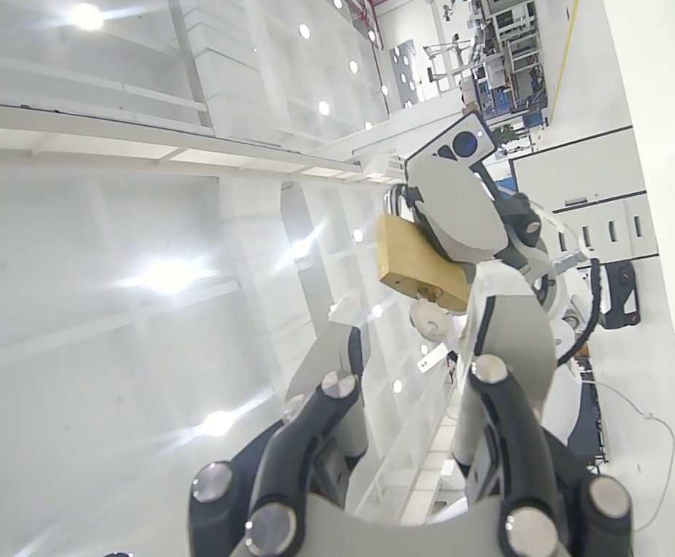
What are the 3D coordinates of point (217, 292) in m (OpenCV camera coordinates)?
(-1.305, 0.149, 4.241)

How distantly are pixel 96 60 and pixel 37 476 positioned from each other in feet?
12.13

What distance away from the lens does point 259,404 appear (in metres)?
4.42

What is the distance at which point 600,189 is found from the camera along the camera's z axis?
1833 mm

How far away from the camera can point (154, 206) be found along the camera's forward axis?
3.94 m

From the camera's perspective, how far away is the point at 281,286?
470.4cm

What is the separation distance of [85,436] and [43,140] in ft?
7.63

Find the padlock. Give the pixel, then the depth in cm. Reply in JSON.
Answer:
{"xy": [418, 268], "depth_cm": 19.8}

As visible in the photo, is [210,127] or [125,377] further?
[210,127]

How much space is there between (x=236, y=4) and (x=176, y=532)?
6.25m

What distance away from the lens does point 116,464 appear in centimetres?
318.9

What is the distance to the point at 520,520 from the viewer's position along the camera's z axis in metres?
0.06

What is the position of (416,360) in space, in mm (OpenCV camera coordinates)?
(1668, 1617, 6927)

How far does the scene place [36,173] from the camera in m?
3.19

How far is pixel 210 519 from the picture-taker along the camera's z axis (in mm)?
80

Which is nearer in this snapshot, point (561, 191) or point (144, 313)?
point (561, 191)

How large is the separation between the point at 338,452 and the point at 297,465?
0.02 m

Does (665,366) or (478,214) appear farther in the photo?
(665,366)
